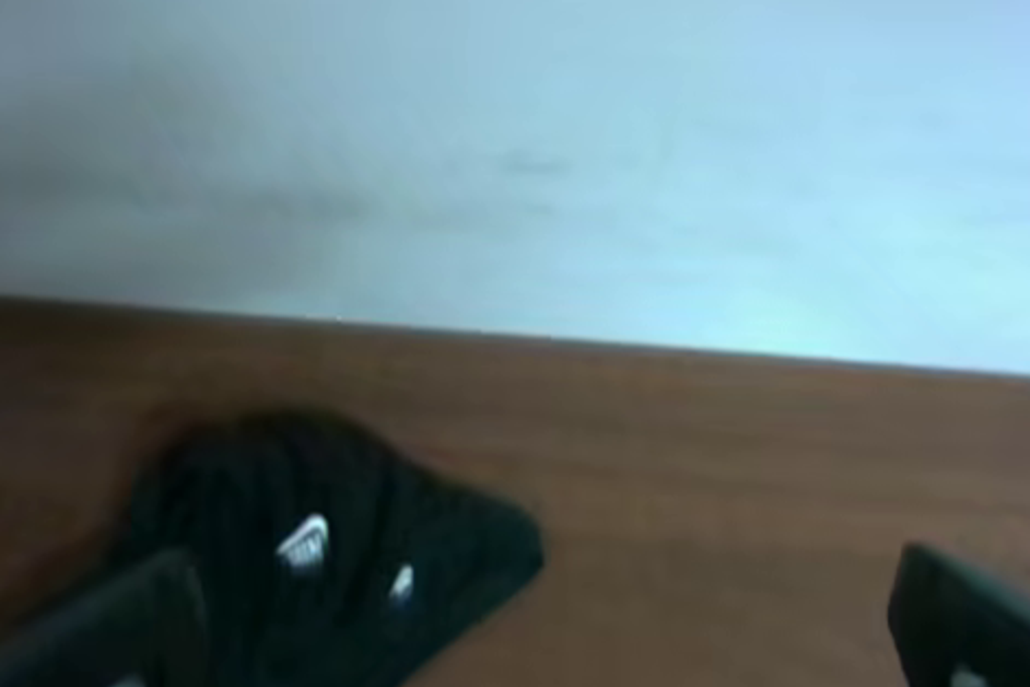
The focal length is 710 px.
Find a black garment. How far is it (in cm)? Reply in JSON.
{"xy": [329, 626], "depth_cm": 40.0}
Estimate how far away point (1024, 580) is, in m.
0.449
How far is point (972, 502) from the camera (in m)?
0.479
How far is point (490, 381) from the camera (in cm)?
52.0
